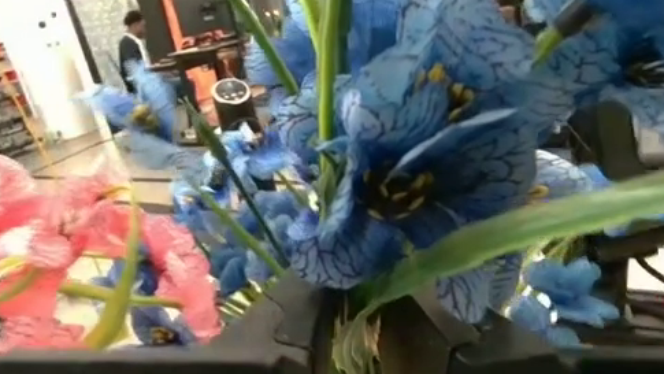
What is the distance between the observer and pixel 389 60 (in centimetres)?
6.7

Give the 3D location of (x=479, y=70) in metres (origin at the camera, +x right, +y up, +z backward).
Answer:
(0.023, 0.018, -0.069)

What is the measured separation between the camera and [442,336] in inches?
2.49

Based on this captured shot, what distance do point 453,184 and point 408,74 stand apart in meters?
0.02

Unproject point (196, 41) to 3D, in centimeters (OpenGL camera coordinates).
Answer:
(-119.9, 128.1, -383.3)

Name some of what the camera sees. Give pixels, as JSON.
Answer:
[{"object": "person", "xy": [130, 40]}]

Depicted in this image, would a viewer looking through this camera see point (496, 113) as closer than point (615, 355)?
No

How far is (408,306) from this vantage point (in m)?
0.08

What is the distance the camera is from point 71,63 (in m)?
4.93

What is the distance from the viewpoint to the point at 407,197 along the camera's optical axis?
0.07 m

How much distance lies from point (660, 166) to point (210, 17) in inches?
156.36

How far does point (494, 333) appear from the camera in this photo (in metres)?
0.06

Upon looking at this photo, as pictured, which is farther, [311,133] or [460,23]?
[311,133]

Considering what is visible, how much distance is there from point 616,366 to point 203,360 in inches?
1.29

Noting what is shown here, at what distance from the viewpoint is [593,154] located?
0.40 meters

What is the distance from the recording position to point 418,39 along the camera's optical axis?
6.7 cm

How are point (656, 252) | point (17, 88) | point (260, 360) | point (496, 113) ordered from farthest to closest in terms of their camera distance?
point (17, 88) → point (656, 252) → point (496, 113) → point (260, 360)

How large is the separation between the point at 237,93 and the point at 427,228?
4.493 feet
